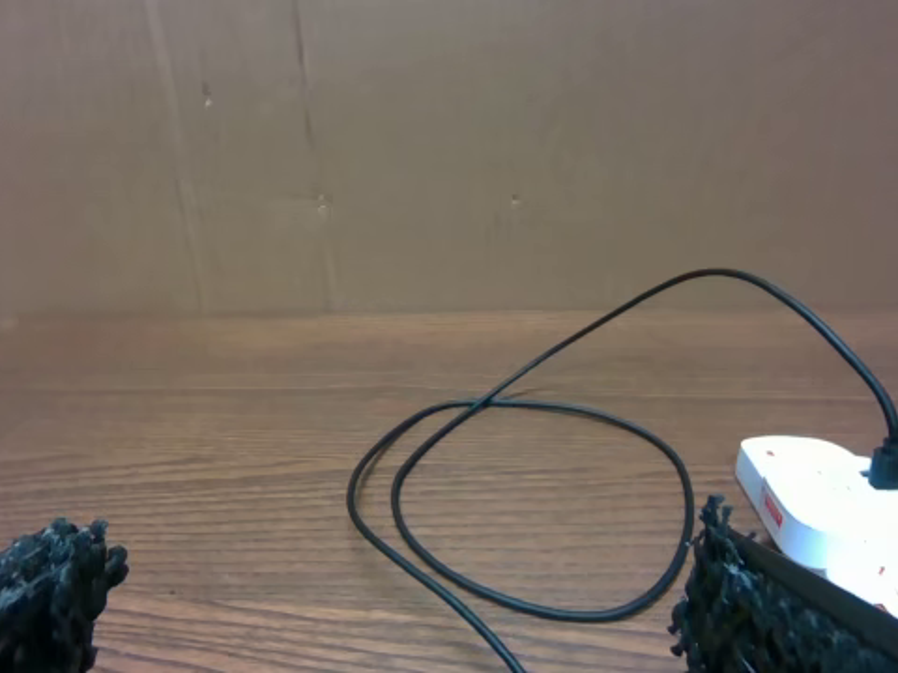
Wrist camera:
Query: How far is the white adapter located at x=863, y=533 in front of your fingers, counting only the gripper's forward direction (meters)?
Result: Depth-wise, along the approach, the white adapter located at x=863, y=533 lies in front of the fingers by 0.134 m.
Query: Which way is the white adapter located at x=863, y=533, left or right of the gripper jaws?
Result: Relative to the end effector, the white adapter located at x=863, y=533 falls on the right.
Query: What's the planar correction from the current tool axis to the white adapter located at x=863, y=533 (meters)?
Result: The sideways and vertical offset from the gripper's axis to the white adapter located at x=863, y=533 is 0.202 m to the right and 0.119 m down.
